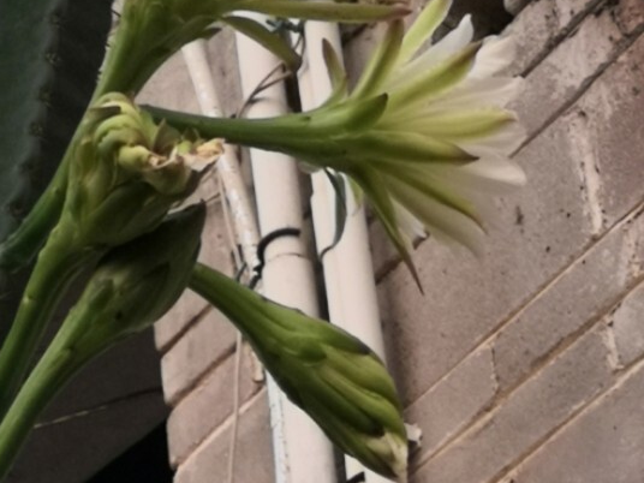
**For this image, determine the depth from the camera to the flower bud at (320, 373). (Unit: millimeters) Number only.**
1018

